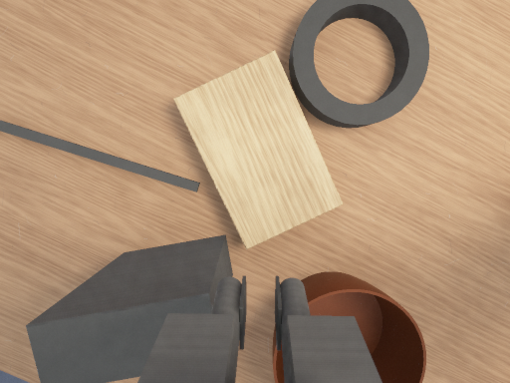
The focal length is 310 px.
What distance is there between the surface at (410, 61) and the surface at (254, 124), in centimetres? 13
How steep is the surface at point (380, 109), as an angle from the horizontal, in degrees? 0
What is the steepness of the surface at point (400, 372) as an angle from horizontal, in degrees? 84
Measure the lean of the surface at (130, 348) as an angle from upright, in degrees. 90
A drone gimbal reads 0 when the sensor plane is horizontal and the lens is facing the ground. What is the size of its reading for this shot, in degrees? 6
